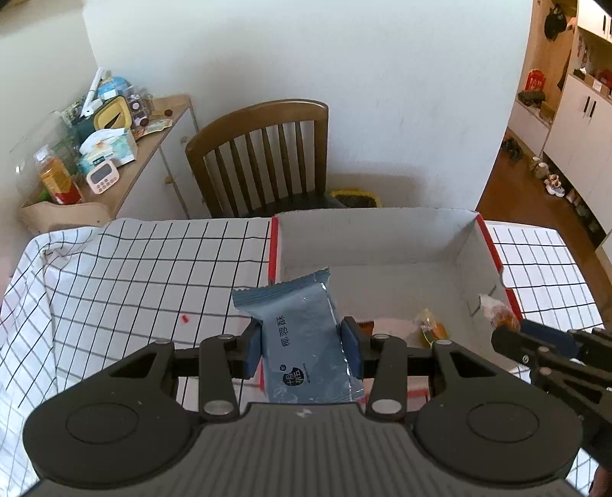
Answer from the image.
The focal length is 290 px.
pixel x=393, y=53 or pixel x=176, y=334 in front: pixel x=176, y=334
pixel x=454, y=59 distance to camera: 0.73 metres
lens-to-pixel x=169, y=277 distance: 0.43 metres
